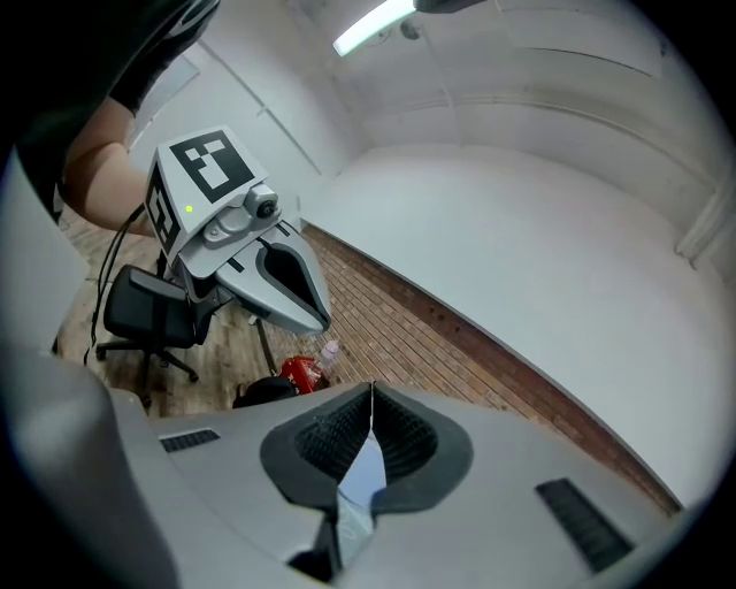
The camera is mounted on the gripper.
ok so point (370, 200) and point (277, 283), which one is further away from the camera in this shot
Point (370, 200) is deeper.

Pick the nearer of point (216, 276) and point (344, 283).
That's point (216, 276).

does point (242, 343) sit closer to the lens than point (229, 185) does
no

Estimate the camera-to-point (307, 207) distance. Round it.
2.4 meters from the camera.

